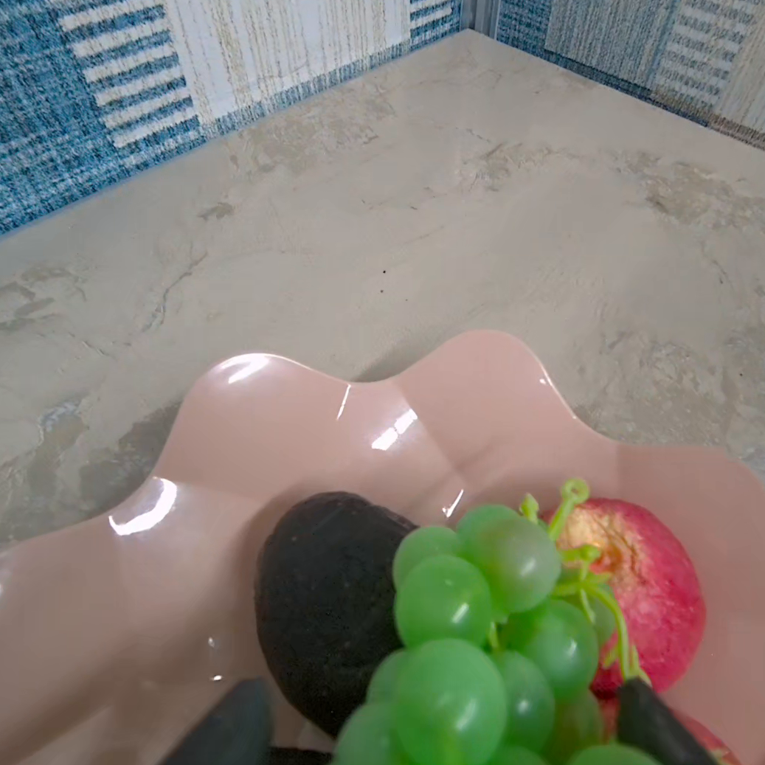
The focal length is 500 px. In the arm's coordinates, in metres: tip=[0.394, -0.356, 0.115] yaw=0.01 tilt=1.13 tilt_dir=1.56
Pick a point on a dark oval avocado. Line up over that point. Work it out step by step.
Dark oval avocado: at (327, 634)
Going straight down, the gripper lands at: (436, 710)
Gap right in the picture ≈ -0.029 m
Gap up in the picture ≈ 0.023 m
Picture right, in the arm's axes = (cos(yaw), sin(yaw)) = (cos(0.01), sin(0.01)) = (1.000, 0.010)
Picture up, in the arm's axes = (-sin(yaw), cos(yaw)) = (-0.010, 1.000)
Move = gap right · picture right + gap up · picture up = -0.029 · (1.000, 0.010) + 0.023 · (-0.010, 1.000) = (-0.029, 0.023) m
Goal = tip + move = (0.394, -0.356) + (-0.029, 0.023) = (0.365, -0.333) m
Distance to move = √((-0.029)² + 0.023²) = 0.037 m
Lined up before the move (within 0.02 m)? 0.037 ≥ 0.02, so no
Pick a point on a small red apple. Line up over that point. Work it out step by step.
Small red apple: at (647, 563)
Going straight down, the gripper lands at: (436, 710)
Gap right in the picture ≈ 0.062 m
Gap up in the picture ≈ 0.039 m
Picture right, in the arm's axes = (cos(yaw), sin(yaw)) = (cos(0.01), sin(0.01)) = (1.000, 0.010)
Picture up, in the arm's axes = (-sin(yaw), cos(yaw)) = (-0.010, 1.000)
Move = gap right · picture right + gap up · picture up = 0.062 · (1.000, 0.010) + 0.039 · (-0.010, 1.000) = (0.062, 0.040) m
Goal = tip + move = (0.394, -0.356) + (0.062, 0.040) = (0.456, -0.316) m
Distance to move = √(0.062² + 0.040²) = 0.074 m
Lined up before the move (within 0.02 m)? 0.074 ≥ 0.02, so no
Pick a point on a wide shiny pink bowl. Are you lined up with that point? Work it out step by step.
Wide shiny pink bowl: at (77, 646)
Going straight down, the gripper lands at: (436, 710)
Gap right in the picture ≈ -0.102 m
Gap up in the picture ≈ 0.024 m
Picture right, in the arm's axes = (cos(yaw), sin(yaw)) = (cos(0.01), sin(0.01)) = (1.000, 0.010)
Picture up, in the arm's axes = (-sin(yaw), cos(yaw)) = (-0.010, 1.000)
Move = gap right · picture right + gap up · picture up = -0.102 · (1.000, 0.010) + 0.024 · (-0.010, 1.000) = (-0.102, 0.023) m
Goal = tip + move = (0.394, -0.356) + (-0.102, 0.023) = (0.292, -0.333) m
Distance to move = √((-0.102)² + 0.023²) = 0.105 m
Lined up (within 0.02 m)? 0.105 ≥ 0.02, so no
